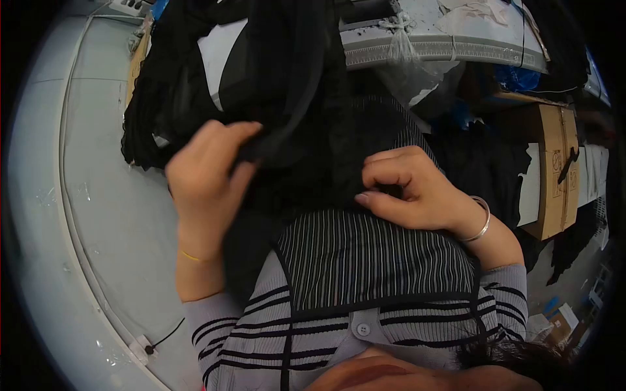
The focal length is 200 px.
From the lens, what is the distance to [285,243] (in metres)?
0.246

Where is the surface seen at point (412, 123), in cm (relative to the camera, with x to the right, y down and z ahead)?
(22.6, -16.4, 40.9)

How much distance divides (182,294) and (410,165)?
37.8 cm

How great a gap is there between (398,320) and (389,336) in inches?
0.69

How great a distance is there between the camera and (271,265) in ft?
0.803

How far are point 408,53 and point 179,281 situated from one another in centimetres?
52.1

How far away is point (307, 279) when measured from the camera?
0.195 m

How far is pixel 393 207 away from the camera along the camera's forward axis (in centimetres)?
18.0

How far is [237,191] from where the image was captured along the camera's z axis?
18.2 cm

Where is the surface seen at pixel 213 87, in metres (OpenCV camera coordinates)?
(-0.204, -0.216, 0.326)

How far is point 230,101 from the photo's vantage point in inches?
13.31

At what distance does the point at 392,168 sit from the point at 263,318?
0.215 m

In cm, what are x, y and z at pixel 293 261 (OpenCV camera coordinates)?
(-2.4, 7.7, 22.0)

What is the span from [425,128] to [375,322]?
791mm

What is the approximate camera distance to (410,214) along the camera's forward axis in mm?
175

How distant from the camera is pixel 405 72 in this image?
0.945ft

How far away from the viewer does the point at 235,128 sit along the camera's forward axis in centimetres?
15.4
